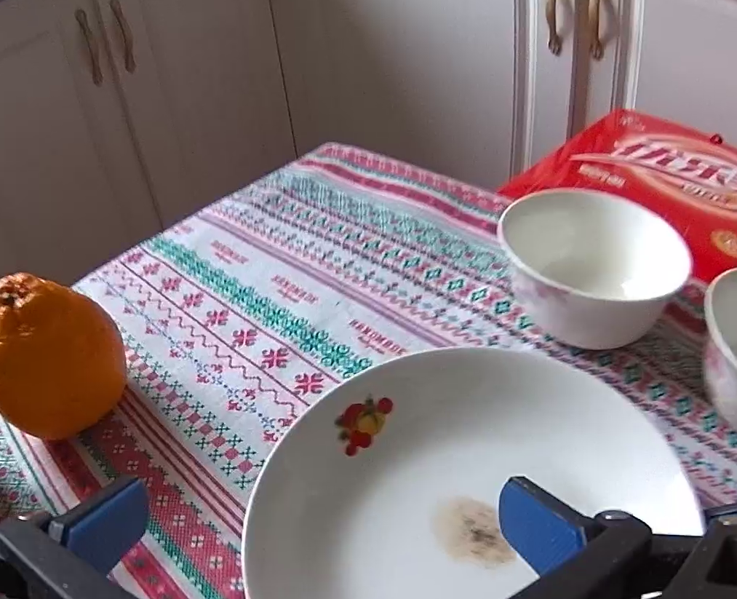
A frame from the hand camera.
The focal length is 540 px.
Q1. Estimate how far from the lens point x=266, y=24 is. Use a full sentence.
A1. Seen from the camera, point x=266, y=24 lies at a depth of 102.9cm.

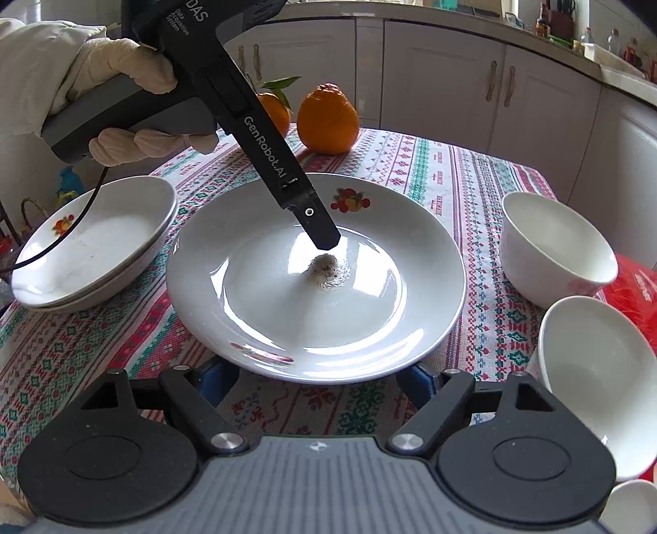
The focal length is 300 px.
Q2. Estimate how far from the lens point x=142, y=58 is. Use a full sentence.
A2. Seen from the camera, point x=142, y=58 lies at a depth of 11.7cm.

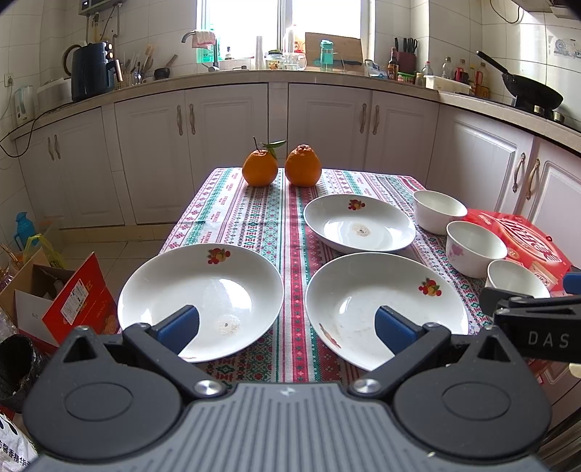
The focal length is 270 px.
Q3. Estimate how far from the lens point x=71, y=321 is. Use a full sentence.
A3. Seen from the camera, point x=71, y=321 lies at a depth of 58.9cm.

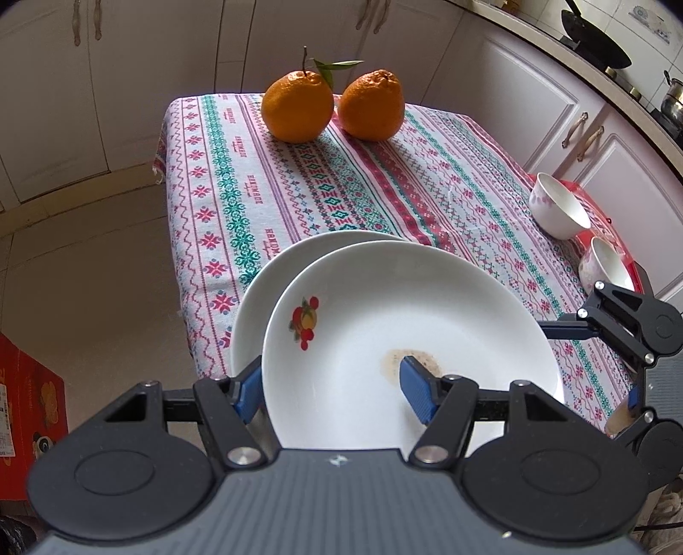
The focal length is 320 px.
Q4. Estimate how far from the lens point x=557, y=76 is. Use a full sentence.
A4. Seen from the camera, point x=557, y=76 lies at a depth of 63.2cm.

